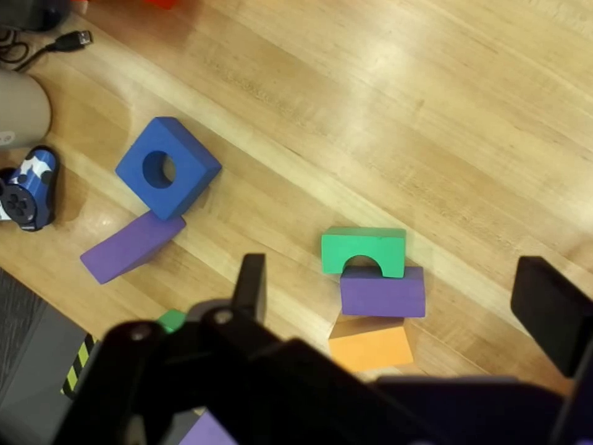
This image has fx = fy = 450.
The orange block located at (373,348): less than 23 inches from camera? yes
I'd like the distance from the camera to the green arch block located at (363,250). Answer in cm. 41.9
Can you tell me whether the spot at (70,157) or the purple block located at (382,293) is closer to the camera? purple block located at (382,293)
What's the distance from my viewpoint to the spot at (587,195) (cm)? 38.9
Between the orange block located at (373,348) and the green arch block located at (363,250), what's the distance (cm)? 9.8
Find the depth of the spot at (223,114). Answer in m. 0.470
